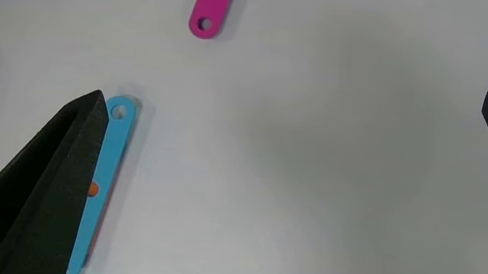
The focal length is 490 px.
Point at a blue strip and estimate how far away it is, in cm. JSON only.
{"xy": [122, 109], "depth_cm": 31.1}
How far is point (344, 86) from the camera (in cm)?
31.9
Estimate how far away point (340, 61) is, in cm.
32.1
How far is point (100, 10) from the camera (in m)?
0.328
